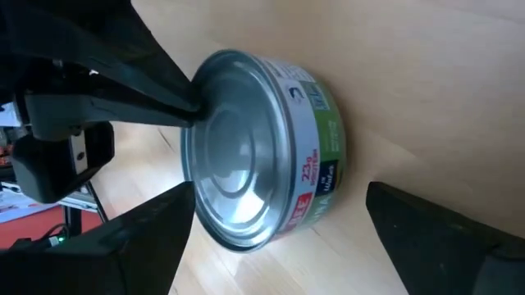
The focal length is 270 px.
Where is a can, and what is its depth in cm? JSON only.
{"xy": [263, 150], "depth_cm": 9.2}
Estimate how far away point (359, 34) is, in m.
0.097
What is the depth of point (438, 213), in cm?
7.5
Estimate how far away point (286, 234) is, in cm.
10.2
